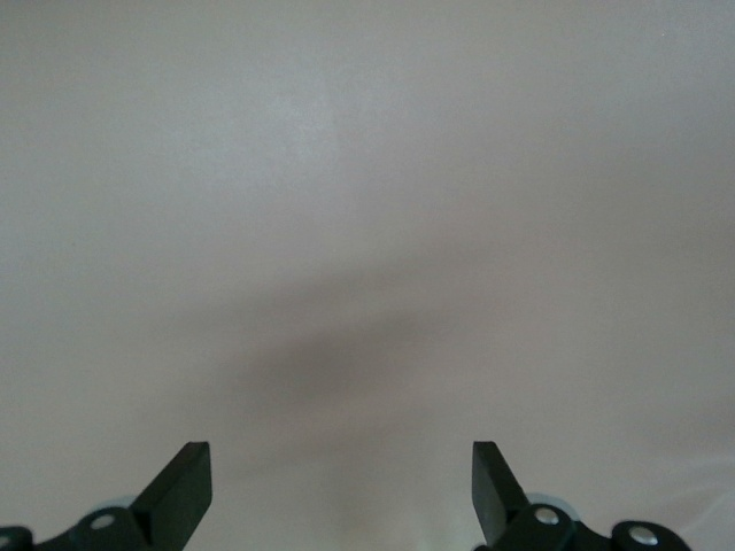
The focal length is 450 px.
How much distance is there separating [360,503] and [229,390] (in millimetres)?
240

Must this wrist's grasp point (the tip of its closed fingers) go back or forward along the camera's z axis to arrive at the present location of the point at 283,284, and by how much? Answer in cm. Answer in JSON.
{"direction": "forward", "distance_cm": 37.1}

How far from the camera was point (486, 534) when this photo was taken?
0.132 metres

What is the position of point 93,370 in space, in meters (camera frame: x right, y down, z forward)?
(-0.331, 0.107, 0.527)

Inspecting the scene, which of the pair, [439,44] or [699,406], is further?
[699,406]

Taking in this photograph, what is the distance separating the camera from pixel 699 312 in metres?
0.617

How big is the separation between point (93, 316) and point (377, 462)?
1.306 ft

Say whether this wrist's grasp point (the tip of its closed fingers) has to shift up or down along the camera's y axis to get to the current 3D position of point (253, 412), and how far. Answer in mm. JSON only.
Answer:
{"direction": "down", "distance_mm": 105}

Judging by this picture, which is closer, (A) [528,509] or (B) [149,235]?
(A) [528,509]

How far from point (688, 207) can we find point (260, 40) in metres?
0.574

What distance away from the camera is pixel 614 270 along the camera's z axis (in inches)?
23.12

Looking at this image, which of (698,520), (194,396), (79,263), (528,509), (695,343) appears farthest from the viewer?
(698,520)

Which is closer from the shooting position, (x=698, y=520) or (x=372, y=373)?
(x=372, y=373)

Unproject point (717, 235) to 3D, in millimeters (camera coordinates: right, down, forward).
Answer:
(468, -60, 597)

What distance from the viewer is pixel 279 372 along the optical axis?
1.826 feet

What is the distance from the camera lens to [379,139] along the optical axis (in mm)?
517

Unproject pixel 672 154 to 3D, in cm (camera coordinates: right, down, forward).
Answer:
(38.6, -16.2, 56.6)

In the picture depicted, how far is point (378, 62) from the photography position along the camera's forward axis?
0.500 m

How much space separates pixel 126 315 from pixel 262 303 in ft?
0.516

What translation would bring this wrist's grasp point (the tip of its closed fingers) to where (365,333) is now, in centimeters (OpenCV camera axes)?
(0.4, 0.4, 39.6)

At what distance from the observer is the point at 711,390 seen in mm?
645

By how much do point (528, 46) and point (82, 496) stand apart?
77.5cm

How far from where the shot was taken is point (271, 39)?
1.580ft

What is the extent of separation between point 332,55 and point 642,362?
574 mm

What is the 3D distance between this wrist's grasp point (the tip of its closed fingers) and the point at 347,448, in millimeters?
455

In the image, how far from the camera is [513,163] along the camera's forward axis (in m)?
0.543

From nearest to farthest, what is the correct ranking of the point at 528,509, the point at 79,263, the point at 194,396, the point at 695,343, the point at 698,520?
the point at 528,509, the point at 79,263, the point at 194,396, the point at 695,343, the point at 698,520
